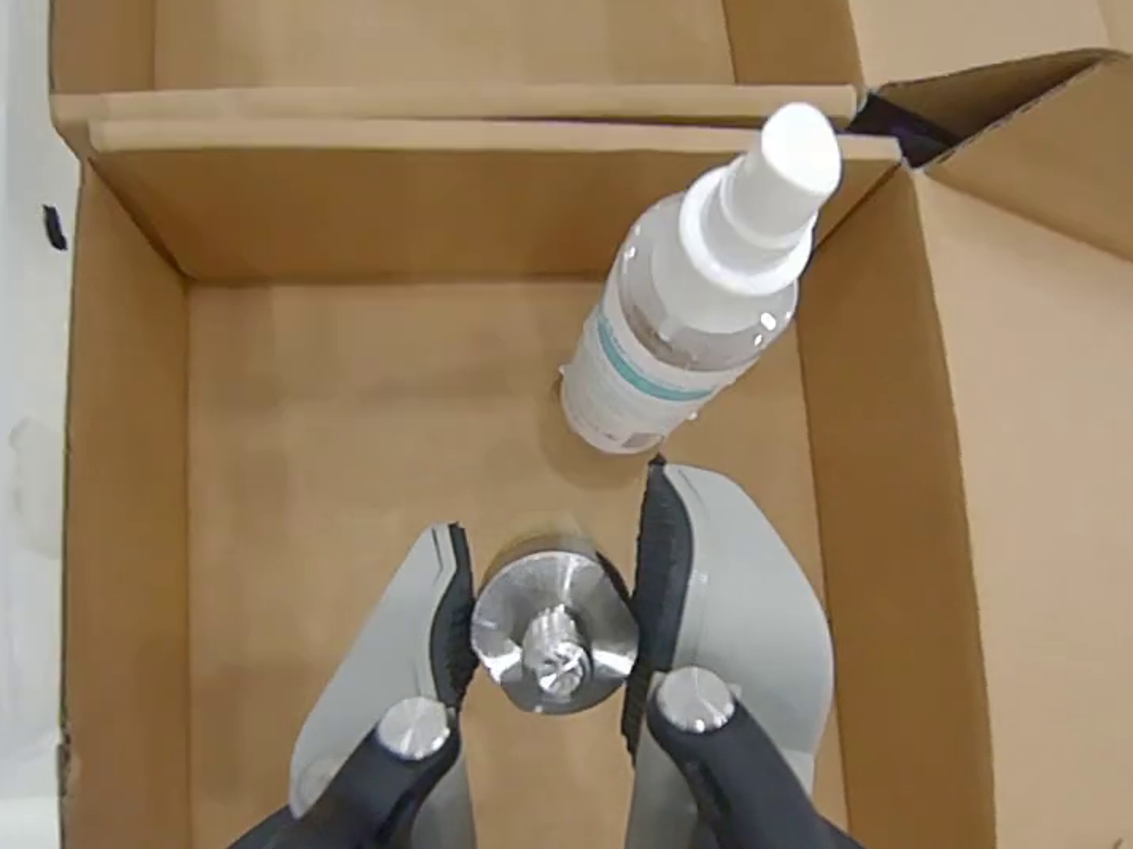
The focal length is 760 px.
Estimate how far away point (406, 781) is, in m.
0.083
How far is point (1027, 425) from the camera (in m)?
0.213
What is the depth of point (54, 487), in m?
0.165
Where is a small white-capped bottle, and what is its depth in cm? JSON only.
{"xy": [704, 282], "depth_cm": 14.2}
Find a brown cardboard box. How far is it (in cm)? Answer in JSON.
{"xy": [1071, 439], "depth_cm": 22.4}
